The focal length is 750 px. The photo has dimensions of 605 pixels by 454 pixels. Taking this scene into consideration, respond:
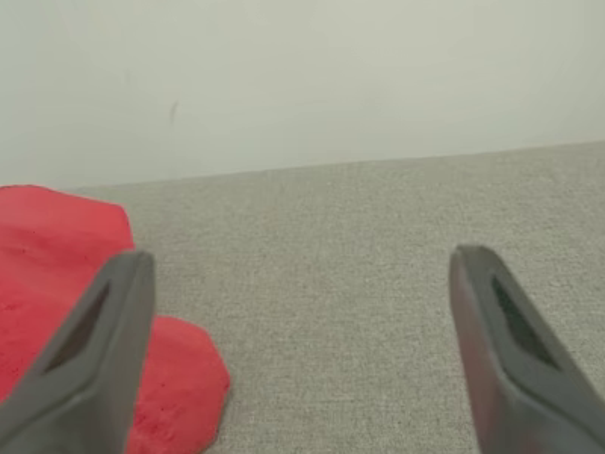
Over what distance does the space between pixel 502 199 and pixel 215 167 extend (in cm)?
33.1

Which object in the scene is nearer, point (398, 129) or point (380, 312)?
point (380, 312)

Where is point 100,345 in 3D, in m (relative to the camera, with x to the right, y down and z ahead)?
(-0.025, 0.014, 0.090)

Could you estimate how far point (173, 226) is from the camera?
0.43 meters

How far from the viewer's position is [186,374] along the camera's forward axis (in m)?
0.27

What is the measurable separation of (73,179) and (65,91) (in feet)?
0.28

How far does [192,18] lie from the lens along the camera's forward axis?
63.0 centimetres

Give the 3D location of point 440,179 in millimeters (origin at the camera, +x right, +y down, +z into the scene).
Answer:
(86, -30, 458)

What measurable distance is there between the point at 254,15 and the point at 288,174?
196 millimetres

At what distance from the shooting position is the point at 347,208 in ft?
1.42

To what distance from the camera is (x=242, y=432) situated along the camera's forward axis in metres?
0.28

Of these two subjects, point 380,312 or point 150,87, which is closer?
point 380,312

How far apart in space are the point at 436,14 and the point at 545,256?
32.1 centimetres

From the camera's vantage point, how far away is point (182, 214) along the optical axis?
0.45 metres

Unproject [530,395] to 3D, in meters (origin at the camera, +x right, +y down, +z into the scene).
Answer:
(0.025, 0.019, 0.080)

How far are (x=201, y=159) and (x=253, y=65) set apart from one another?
100 millimetres

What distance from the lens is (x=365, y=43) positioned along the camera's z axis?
0.63 meters

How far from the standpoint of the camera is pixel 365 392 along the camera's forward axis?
28.6 centimetres

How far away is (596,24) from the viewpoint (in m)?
0.61
